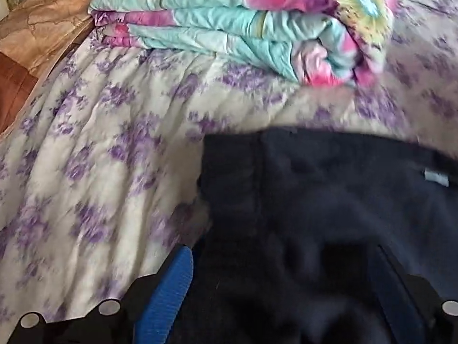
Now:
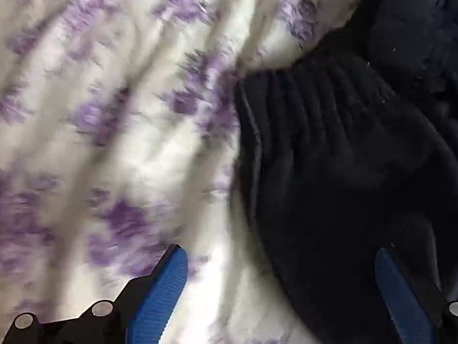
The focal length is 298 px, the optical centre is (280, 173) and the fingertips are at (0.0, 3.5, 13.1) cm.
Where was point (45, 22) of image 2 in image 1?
[6, 231]
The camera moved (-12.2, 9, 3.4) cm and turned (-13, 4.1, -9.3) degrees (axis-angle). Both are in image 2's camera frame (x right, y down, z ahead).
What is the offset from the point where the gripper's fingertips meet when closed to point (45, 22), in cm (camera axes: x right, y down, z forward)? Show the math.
Same point in image 1: (6, 231)
Lens distortion: too large to triangulate
Depth by eye ≈ 16.0 cm
Right of the camera ≈ -19.0 cm
Down from the camera ≈ -12.2 cm
Offset = (right, down, depth) − fingertips = (-19.0, -12.2, 16.0) − (0.0, 3.5, 13.1) = (-19.0, -15.7, 2.9) cm
Between the fingers? no
